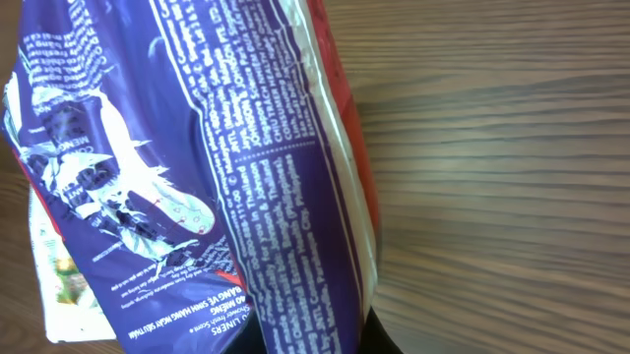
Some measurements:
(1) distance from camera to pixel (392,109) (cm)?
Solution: About 23.0cm.
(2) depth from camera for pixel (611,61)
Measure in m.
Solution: About 0.188m.
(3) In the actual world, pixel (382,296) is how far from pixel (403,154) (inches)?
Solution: About 3.9in.
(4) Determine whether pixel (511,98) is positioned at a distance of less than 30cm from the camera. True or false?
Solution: True.
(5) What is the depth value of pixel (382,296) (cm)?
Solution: About 21.8cm.
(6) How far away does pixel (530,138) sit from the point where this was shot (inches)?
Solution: About 7.8in.
